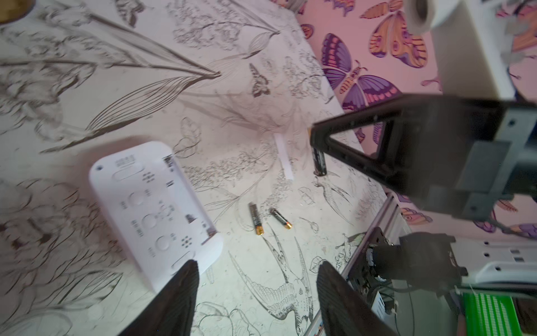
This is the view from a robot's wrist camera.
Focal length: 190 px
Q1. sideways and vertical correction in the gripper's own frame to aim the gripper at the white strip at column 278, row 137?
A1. right: 4.1 centimeters, then down: 4.3 centimeters

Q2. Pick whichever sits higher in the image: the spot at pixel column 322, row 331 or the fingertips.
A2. the fingertips

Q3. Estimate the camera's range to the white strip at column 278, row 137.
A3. 40.0 centimeters

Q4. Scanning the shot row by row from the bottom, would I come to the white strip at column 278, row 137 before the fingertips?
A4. no

